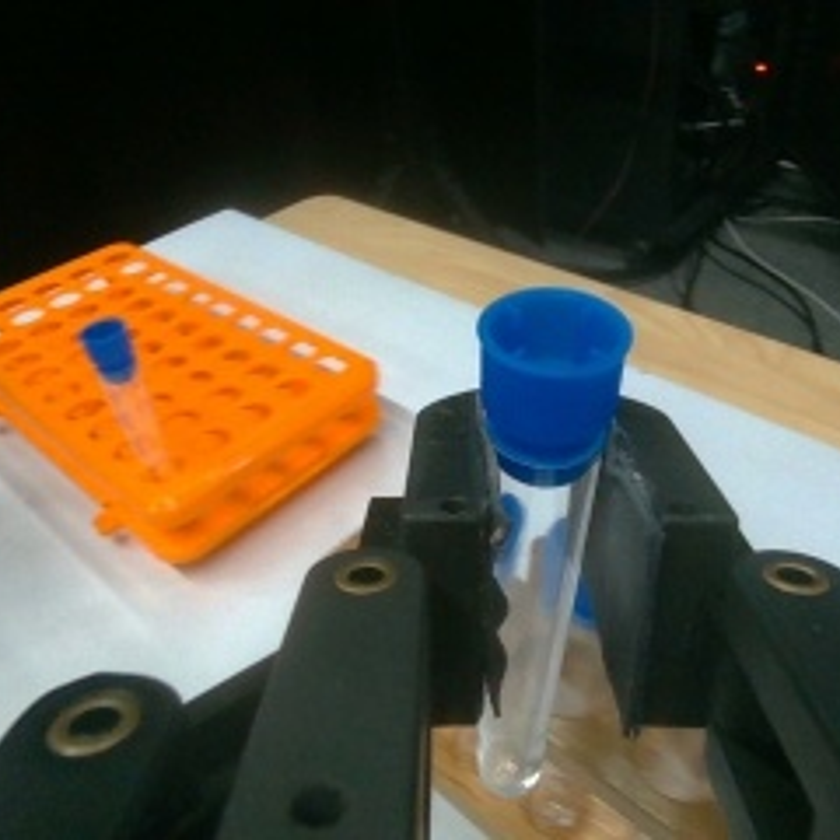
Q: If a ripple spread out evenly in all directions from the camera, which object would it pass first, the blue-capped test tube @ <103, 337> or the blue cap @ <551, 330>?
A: the blue cap
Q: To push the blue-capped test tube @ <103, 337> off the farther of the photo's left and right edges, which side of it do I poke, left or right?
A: left
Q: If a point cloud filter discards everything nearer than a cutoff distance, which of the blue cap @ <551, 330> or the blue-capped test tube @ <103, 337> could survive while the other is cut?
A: the blue-capped test tube
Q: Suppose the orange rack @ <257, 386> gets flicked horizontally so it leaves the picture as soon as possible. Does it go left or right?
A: left
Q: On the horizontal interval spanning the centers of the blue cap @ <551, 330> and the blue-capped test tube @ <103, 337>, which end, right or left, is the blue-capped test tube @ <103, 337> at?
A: left
